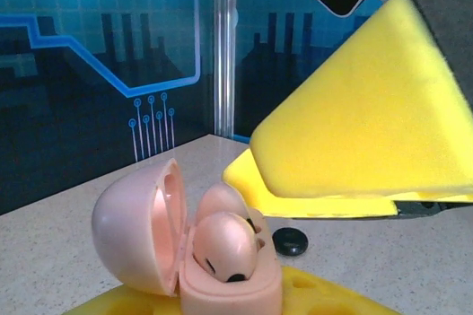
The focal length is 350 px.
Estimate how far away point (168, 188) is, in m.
0.082
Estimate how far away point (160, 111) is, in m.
0.773
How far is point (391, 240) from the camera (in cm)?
49.2
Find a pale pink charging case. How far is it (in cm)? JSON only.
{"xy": [143, 234], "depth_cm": 6.0}
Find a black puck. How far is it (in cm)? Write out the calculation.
Location: (291, 241)
Edges: (290, 228), (290, 256)
Apparent span = 256 − 228 = 28 px
True span ≈ 3.9 cm
Depth = focal length × true span ÷ apparent span = 350 × 3.9 ÷ 28 = 48.8 cm
